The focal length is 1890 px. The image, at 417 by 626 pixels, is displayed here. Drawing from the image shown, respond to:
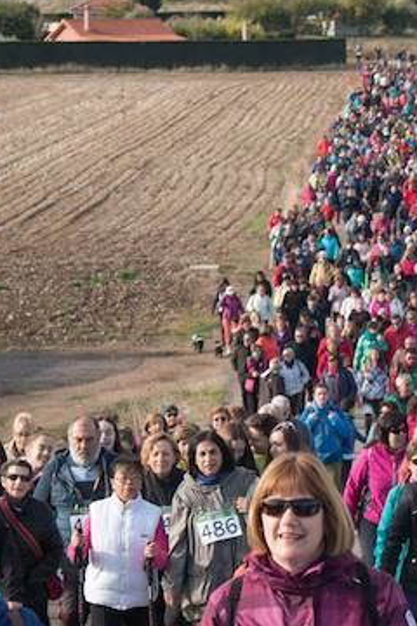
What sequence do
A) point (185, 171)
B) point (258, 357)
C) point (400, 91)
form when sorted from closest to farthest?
point (258, 357) → point (185, 171) → point (400, 91)

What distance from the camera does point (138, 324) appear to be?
31.6 meters

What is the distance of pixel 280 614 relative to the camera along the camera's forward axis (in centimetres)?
494

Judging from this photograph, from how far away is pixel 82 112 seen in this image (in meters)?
73.4

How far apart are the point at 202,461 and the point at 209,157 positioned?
48.7 meters

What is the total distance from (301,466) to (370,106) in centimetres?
5847

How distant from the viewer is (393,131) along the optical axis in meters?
51.3

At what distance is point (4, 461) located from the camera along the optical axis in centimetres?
1015

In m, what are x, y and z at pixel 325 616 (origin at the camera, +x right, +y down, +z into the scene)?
(0.31, 0.79, 4.91)

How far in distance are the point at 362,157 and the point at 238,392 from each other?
64.7 feet

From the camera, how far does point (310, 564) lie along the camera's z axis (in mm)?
4995

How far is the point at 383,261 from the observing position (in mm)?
26664

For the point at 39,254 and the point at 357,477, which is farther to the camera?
the point at 39,254

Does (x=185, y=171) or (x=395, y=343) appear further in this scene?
(x=185, y=171)

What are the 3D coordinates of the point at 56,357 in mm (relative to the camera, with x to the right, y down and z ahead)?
(-2305, 671, 28616)

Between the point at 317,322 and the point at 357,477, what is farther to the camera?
the point at 317,322

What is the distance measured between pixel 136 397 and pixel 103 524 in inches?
567

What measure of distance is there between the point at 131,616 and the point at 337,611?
17.5ft

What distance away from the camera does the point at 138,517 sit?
10022 mm

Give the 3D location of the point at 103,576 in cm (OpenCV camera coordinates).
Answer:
(-56, 141, 1003)

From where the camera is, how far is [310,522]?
4.96m

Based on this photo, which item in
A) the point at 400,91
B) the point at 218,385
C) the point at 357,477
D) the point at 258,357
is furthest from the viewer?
the point at 400,91

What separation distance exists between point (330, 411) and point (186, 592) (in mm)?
5643
